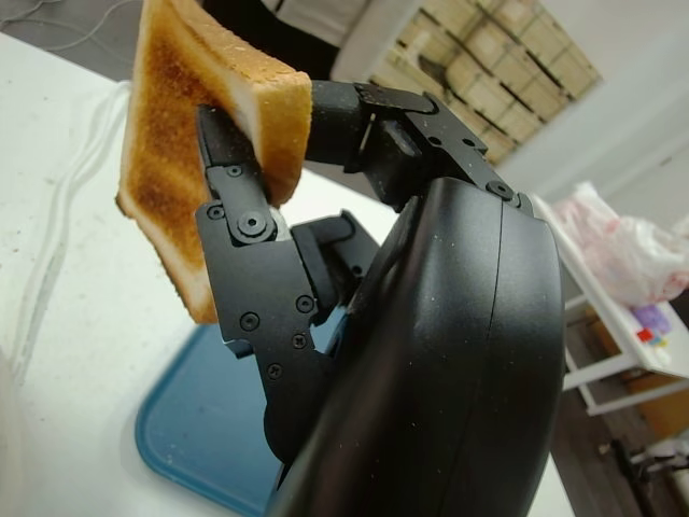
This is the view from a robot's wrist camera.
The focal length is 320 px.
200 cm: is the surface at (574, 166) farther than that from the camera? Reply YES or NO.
YES
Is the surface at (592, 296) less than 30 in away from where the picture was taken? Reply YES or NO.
NO
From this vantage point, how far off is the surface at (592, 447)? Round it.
177 cm
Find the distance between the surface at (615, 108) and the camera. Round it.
296 cm
